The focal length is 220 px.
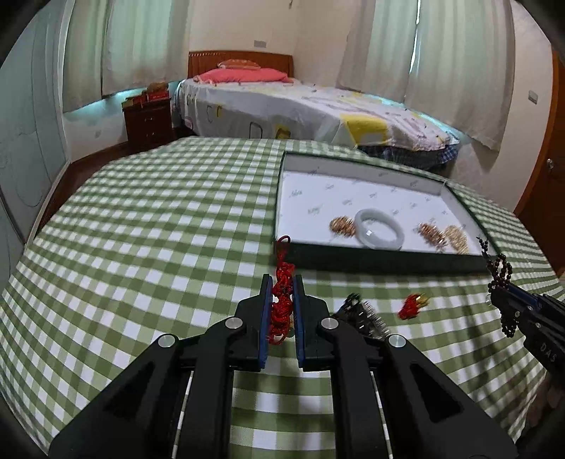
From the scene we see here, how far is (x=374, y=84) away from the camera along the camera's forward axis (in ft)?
5.007

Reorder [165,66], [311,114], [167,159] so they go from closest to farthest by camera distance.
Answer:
[167,159] → [311,114] → [165,66]

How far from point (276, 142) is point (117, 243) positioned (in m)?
0.374

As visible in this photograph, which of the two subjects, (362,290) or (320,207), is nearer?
(362,290)

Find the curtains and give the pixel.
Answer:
[459, 53]

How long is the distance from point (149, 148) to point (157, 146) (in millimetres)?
87

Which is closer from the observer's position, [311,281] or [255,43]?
[311,281]

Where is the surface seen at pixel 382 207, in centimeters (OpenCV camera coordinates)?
(14.9, -3.0, 30.1)

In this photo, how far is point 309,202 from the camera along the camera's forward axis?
29.1 cm

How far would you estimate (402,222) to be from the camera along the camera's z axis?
10.94 inches

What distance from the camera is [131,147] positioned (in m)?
1.549

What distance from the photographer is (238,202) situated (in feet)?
0.916

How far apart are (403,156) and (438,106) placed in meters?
1.012

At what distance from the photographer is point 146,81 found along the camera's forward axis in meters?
1.450

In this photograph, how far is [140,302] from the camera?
15.4cm

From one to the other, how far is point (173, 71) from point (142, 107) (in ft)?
1.778

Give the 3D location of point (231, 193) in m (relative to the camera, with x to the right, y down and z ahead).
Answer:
(-0.072, -0.048, 0.295)

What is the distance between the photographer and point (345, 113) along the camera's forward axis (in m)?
0.563
